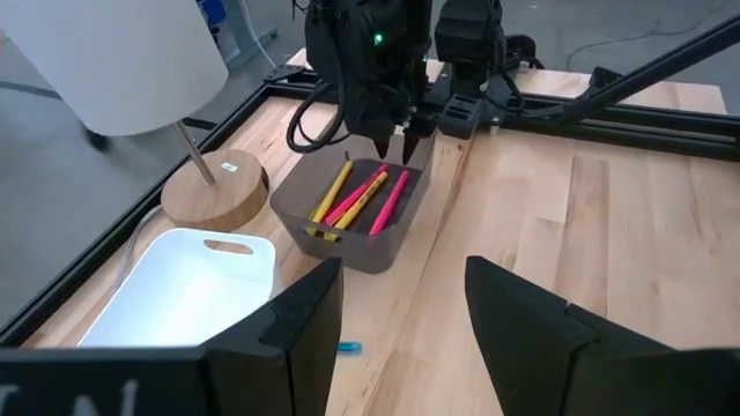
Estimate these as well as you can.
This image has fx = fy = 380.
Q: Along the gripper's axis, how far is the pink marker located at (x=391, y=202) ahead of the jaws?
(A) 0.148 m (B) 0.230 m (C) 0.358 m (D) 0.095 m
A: C
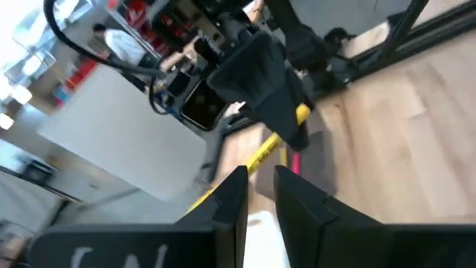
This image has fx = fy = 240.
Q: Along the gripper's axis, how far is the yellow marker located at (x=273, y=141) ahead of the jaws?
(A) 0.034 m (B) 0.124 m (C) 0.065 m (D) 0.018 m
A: C
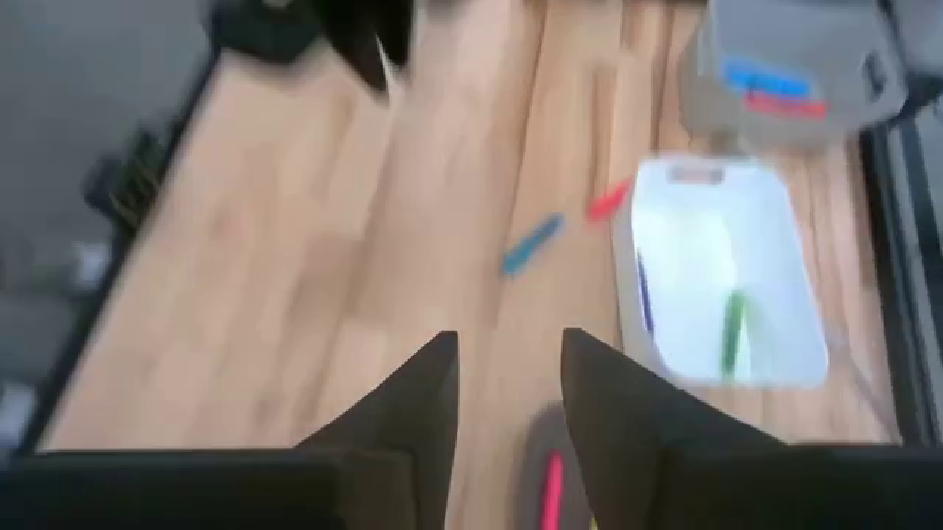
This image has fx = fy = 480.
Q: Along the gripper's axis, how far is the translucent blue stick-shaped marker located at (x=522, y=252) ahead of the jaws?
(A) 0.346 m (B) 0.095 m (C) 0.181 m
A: A
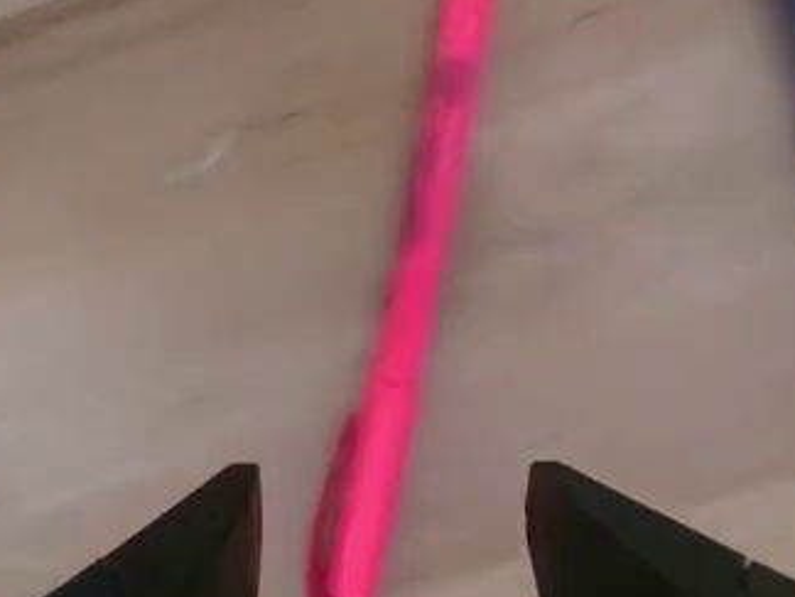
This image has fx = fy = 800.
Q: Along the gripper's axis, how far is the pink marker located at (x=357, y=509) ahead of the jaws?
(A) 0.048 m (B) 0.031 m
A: A
